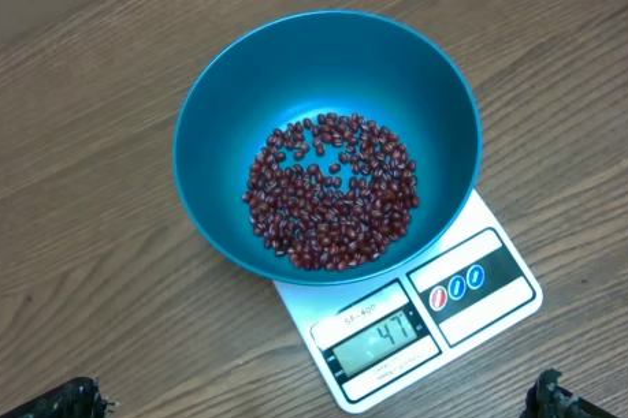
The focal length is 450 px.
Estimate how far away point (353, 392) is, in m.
0.28
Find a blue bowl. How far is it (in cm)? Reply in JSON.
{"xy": [341, 62], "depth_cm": 29.0}
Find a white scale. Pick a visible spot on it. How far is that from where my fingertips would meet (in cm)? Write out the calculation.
Where the fingertips would meet: pixel (315, 404), depth ≈ 9.5 cm
White scale: pixel (387, 327), depth ≈ 28.9 cm
Forward = object depth - fingertip depth = 28.9 - 9.5 = 19.4 cm
Right of the fingertips ≈ 4.5 cm
Down from the fingertips ≈ 1.8 cm
Distance = √(forward² + right² + down²) = √(19.4² + 4.5² + 1.8²) = 20.0 cm
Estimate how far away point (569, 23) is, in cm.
36.9
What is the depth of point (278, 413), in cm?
29.5
